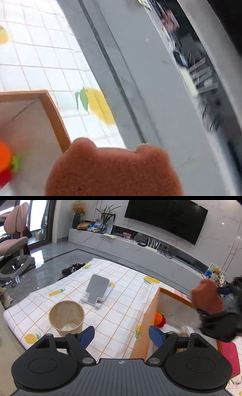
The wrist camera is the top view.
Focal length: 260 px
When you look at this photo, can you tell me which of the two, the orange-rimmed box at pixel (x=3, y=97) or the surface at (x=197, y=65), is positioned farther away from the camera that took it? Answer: surface at (x=197, y=65)
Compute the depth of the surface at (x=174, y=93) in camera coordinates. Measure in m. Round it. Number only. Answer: 1.6
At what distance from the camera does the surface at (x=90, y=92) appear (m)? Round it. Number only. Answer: 0.5
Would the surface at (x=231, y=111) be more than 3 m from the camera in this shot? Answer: No
